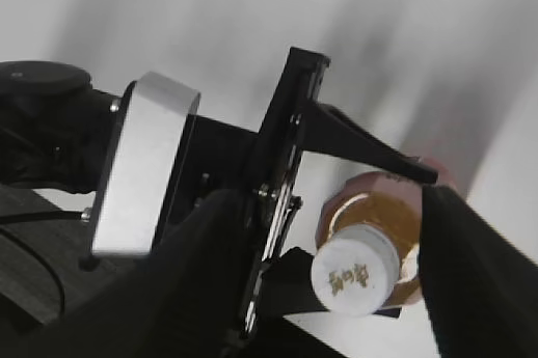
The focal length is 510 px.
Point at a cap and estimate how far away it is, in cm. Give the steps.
Location: (356, 266)
Edges: (323, 304), (388, 239)
Size in the image = √((388 - 323)² + (304 - 239)²) = 92 px
True size ≈ 3.4 cm
Distance from the camera = focal length · true size / size in the image = 510 · 3.4 / 92 = 18.8 cm
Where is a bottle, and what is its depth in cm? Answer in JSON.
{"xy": [368, 231], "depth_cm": 19.4}
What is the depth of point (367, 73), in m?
0.41
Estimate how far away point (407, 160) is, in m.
0.26
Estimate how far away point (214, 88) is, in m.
0.45
